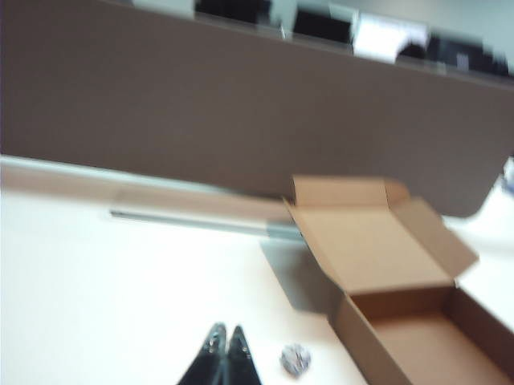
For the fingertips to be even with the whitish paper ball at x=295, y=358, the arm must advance 21.4 cm.
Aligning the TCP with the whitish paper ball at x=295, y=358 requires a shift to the right.
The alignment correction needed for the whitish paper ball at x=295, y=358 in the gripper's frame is 4.3 cm right and 29.5 cm down.
